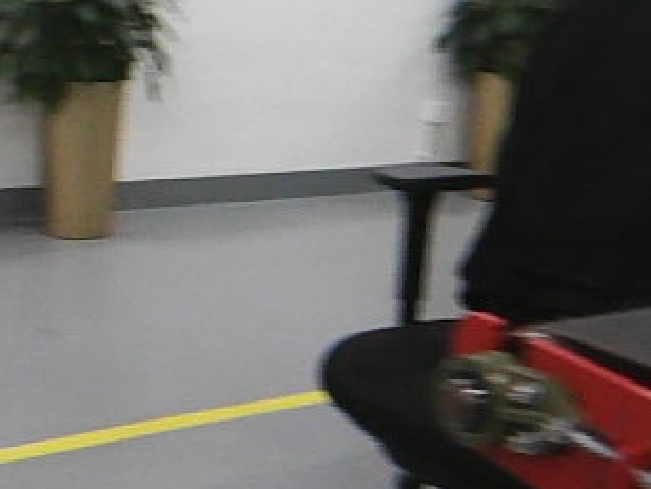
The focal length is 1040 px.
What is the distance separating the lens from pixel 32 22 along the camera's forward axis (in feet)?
10.75

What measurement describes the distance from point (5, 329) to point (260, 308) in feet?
2.45

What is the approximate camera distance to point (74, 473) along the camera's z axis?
201.3 centimetres

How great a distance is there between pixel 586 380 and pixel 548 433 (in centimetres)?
4.3

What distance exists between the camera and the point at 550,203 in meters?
1.55

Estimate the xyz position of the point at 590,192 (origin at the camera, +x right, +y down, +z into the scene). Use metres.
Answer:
(0.371, -0.071, 1.525)

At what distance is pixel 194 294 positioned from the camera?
116.93 inches

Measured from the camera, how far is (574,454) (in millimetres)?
702

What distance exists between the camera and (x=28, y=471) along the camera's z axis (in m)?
1.97

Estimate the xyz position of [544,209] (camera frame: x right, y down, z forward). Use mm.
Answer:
(316, -49, 1561)

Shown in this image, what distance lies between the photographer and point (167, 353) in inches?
99.62

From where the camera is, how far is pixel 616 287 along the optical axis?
1.51 m

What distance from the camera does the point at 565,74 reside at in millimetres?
1558

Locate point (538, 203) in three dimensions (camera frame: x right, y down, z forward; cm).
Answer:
(30.7, -5.8, 156.5)

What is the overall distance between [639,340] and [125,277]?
231.5cm

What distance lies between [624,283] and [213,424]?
103.5 centimetres
